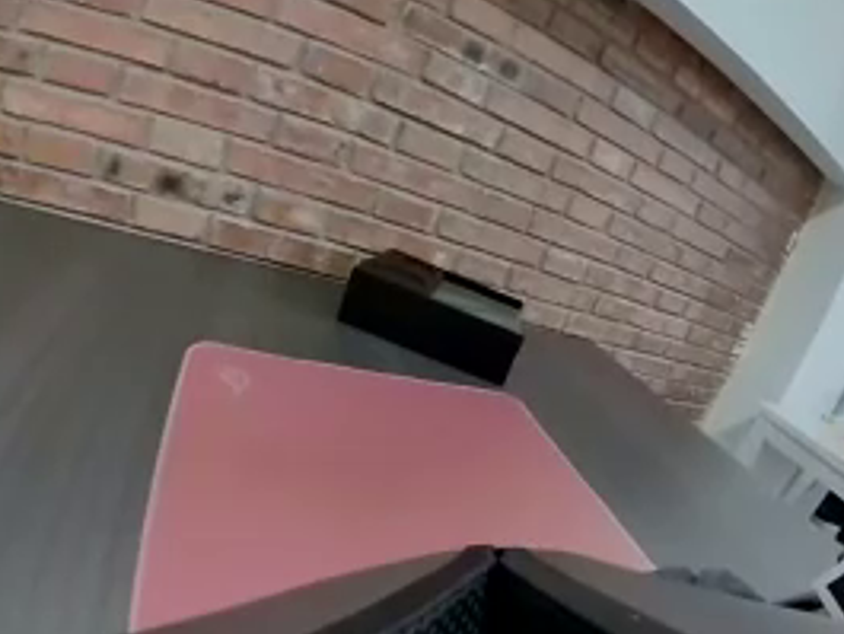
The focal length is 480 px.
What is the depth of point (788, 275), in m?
1.311
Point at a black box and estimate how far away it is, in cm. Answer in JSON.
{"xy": [457, 320], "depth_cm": 63.1}
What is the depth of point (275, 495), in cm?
31.1
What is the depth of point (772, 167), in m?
1.132
